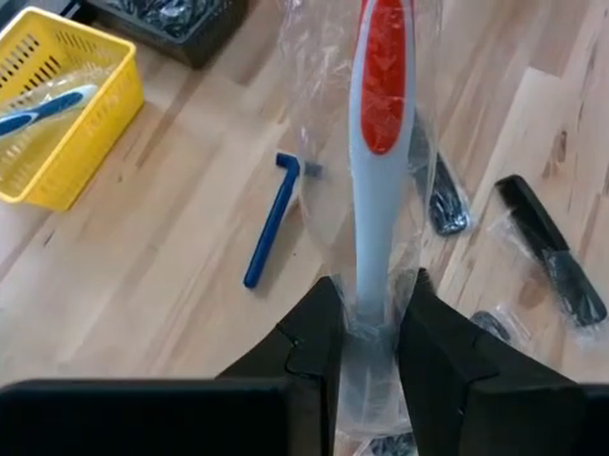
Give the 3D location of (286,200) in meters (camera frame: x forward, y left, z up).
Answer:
(0.330, 0.014, 0.022)

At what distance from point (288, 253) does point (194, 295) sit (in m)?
0.078

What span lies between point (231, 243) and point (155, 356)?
100 millimetres

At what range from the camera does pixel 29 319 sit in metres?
0.322

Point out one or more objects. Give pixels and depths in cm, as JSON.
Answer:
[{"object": "yellow bin", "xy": [41, 120], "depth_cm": 33.8}]

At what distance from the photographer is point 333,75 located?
0.079 m

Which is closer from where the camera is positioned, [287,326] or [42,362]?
[287,326]

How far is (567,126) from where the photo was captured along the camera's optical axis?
344 millimetres

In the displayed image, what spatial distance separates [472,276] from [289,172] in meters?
0.165

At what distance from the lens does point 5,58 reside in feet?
1.170

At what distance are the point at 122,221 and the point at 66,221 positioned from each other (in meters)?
0.047

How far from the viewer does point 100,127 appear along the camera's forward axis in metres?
0.343

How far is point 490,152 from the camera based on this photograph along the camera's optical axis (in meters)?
0.341

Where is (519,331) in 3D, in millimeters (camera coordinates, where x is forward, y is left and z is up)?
(288, -156, -75)

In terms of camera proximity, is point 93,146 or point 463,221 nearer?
point 463,221

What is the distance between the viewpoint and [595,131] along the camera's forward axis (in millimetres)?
340

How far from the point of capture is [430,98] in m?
0.349

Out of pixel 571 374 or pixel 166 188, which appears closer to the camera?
pixel 571 374
